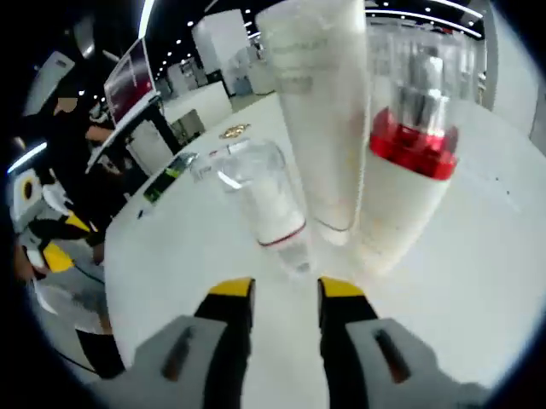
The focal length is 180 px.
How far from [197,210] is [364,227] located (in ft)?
0.764

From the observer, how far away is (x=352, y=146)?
0.255ft

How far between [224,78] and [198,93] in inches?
108.19

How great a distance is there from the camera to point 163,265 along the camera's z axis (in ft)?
0.641

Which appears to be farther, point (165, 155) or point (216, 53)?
point (216, 53)

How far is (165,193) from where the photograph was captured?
310 mm

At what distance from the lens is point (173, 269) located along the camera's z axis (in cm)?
18.7

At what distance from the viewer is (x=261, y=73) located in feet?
9.665

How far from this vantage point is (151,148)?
1286 millimetres

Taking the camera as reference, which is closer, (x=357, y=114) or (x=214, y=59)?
(x=357, y=114)

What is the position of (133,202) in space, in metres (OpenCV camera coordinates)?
(-0.401, 0.007, 0.346)

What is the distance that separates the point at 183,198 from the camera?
28.0cm

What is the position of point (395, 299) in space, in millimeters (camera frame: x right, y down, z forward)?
(93, 85, 113)

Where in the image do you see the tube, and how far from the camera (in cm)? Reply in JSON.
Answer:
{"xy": [320, 111], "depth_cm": 7.1}

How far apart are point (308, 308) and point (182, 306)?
0.142 m

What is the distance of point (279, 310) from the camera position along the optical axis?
0.135 meters

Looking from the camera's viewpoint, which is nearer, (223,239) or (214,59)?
(223,239)

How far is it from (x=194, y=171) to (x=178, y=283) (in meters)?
0.194

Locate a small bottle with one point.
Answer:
(269, 204)
